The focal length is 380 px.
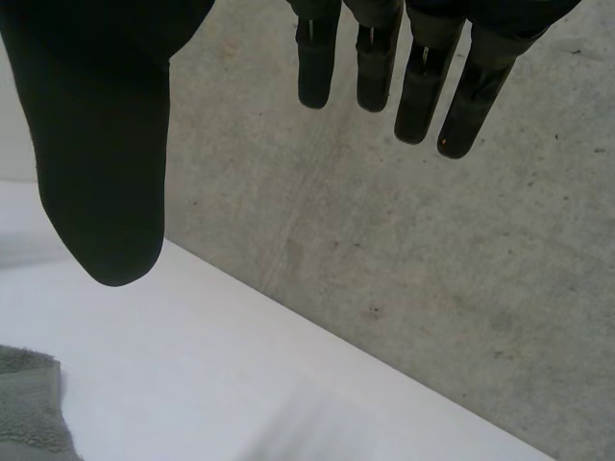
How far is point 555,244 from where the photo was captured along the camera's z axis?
1.852 feet

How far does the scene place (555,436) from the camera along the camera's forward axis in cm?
57.7

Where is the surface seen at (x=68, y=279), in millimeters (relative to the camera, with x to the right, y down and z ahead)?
(-320, 72, 510)

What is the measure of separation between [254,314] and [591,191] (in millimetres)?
548

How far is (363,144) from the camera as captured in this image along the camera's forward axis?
660mm

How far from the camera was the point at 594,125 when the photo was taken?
1.773ft

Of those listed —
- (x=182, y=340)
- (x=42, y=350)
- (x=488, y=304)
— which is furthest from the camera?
(x=488, y=304)

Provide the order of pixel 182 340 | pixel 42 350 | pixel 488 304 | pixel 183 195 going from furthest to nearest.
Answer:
1. pixel 183 195
2. pixel 488 304
3. pixel 182 340
4. pixel 42 350

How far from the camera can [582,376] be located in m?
0.560

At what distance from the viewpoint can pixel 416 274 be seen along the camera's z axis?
2.095ft

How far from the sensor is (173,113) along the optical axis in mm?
799

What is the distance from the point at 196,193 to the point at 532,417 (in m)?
0.717

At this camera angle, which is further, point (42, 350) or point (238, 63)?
point (238, 63)

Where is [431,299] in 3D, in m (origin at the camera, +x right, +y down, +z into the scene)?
(0.213, 0.120, 0.632)

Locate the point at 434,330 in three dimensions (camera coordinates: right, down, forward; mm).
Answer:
(219, 173, 632)

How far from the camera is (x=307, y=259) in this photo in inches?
27.84

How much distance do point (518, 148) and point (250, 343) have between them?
0.498m

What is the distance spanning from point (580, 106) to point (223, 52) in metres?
0.624

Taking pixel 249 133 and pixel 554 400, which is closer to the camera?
pixel 554 400

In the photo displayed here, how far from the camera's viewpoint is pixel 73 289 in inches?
19.36

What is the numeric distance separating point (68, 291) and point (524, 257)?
0.651m

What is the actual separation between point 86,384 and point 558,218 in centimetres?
64.2

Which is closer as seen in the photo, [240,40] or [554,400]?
[554,400]
